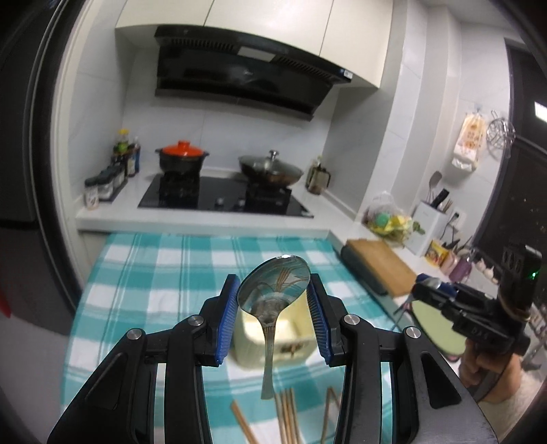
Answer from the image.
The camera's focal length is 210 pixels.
Looking through the camera, pixel [334, 302] is about 89mm away.
The distance between the lens and pixel [360, 146] is 994mm.
The z-distance from the camera to pixel [193, 229] is 685mm.
Seen from the camera, pixel [271, 45] lies at a depth of 610mm.
The distance between the lens and pixel [289, 291] is 103mm.
The depth of pixel [430, 212] is 788mm.
Seen from the camera, pixel [383, 320] lies at a depth of 533mm.
